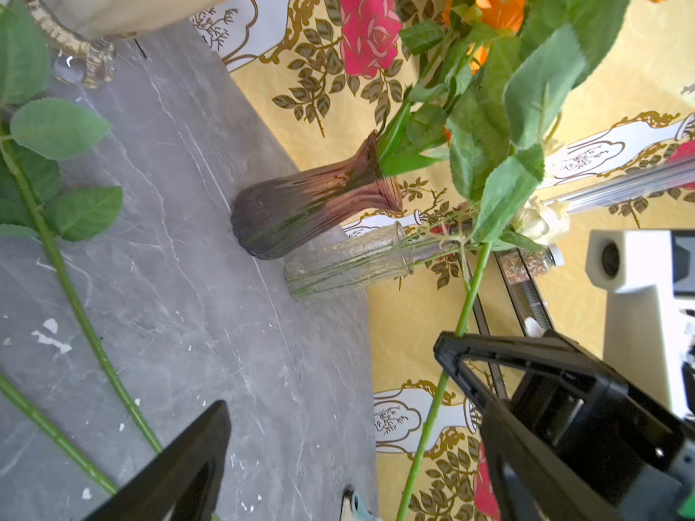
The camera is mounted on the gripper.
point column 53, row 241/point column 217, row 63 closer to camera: Point column 53, row 241.
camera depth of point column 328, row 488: 17in.
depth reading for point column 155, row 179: 12in.
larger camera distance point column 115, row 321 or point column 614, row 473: Point column 115, row 321.
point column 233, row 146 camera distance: 17in.
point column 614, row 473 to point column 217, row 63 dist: 24in.
